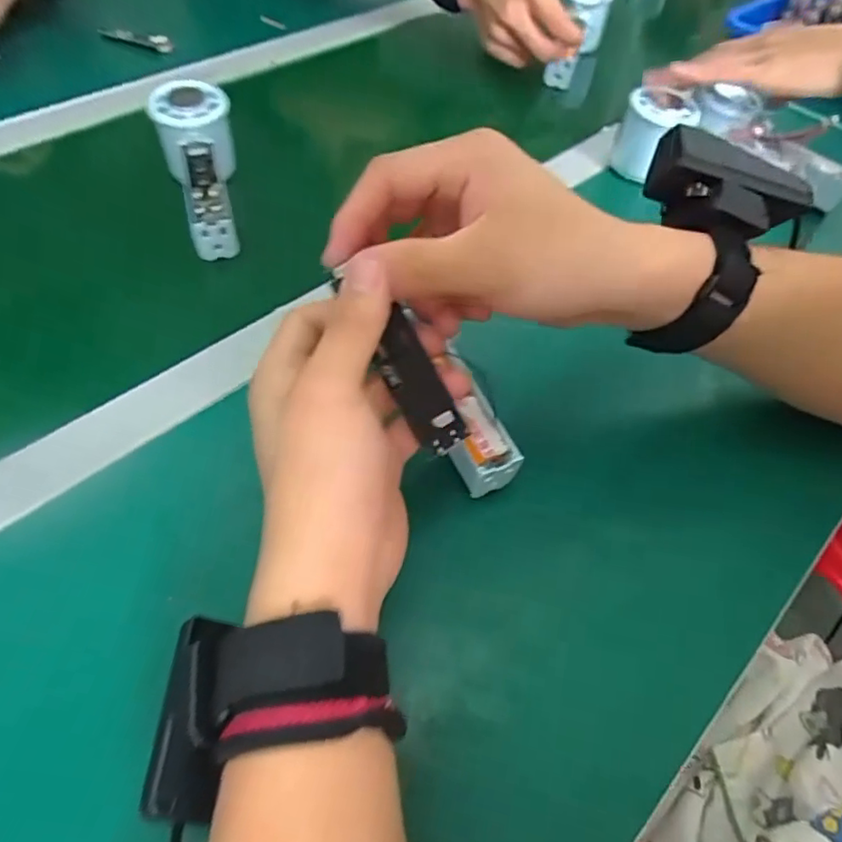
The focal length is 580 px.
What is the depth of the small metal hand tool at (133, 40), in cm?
62.5
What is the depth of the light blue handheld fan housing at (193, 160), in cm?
45.1
